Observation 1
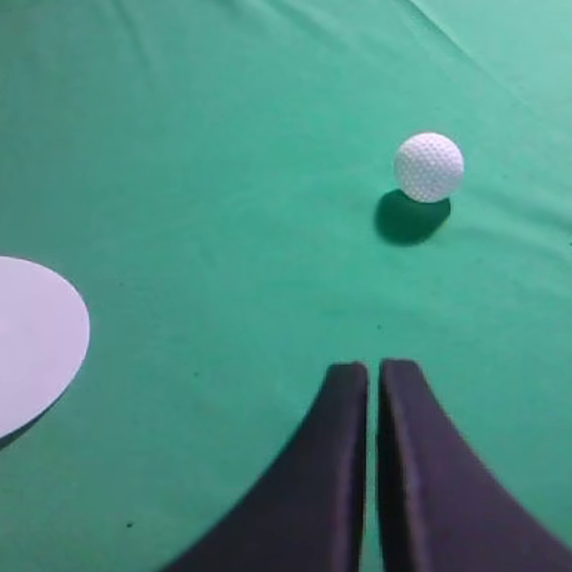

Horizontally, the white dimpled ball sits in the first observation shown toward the right.
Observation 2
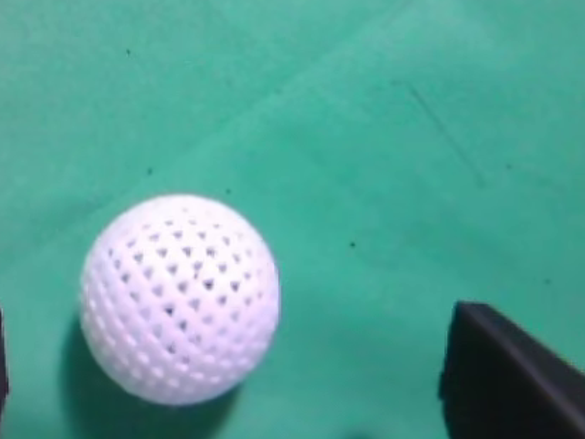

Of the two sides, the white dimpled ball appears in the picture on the left.
